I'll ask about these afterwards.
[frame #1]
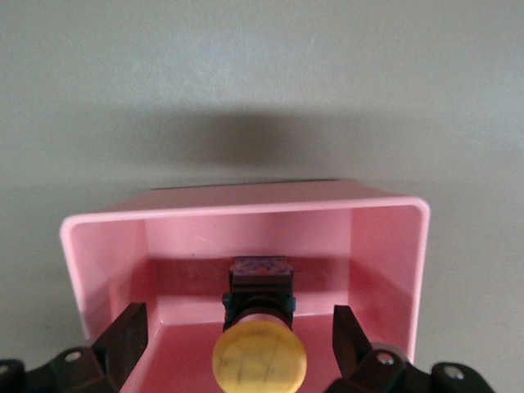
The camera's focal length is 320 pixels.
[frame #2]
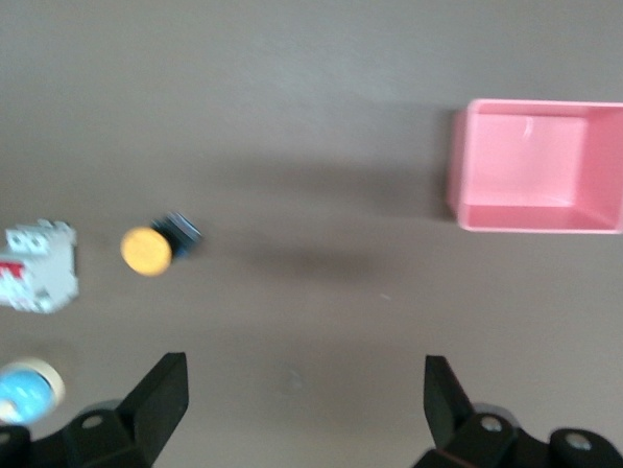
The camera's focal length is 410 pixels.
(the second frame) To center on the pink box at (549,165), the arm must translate right.
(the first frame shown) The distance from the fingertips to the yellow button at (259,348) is 42 mm.
